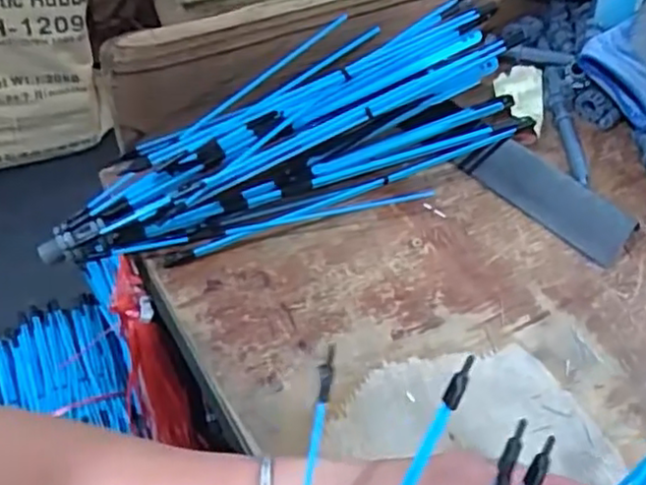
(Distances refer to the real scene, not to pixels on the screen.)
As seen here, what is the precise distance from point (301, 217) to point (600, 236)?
195 millimetres

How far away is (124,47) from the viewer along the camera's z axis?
41.8 centimetres

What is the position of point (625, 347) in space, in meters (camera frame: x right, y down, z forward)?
(0.177, 0.062, 0.386)

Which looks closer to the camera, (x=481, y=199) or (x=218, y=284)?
(x=218, y=284)

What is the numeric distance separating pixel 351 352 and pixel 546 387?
4.31 inches

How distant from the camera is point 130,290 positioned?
0.522 m

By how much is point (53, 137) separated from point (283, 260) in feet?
4.568

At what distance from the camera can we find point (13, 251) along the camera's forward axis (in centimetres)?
144.0

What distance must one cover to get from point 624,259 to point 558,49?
22.9 cm

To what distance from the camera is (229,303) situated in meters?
0.398

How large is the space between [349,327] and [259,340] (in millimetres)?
51

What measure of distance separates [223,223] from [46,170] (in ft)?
4.763

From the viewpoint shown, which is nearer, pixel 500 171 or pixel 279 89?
pixel 279 89

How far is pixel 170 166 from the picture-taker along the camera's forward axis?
1.329ft

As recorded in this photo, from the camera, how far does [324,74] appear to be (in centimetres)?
41.5

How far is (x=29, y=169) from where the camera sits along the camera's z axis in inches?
67.27

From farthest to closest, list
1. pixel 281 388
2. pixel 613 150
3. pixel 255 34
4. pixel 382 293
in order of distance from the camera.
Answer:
pixel 613 150 → pixel 255 34 → pixel 382 293 → pixel 281 388

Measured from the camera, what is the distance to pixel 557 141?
504 millimetres

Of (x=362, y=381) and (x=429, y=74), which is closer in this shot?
(x=362, y=381)

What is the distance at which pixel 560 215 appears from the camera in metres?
0.436

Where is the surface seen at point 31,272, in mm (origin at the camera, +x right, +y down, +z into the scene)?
(-592, 58, 1456)

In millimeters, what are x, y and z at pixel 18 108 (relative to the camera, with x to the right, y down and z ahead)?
(-671, -299, 1554)

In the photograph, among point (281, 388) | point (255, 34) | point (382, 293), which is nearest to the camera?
point (281, 388)
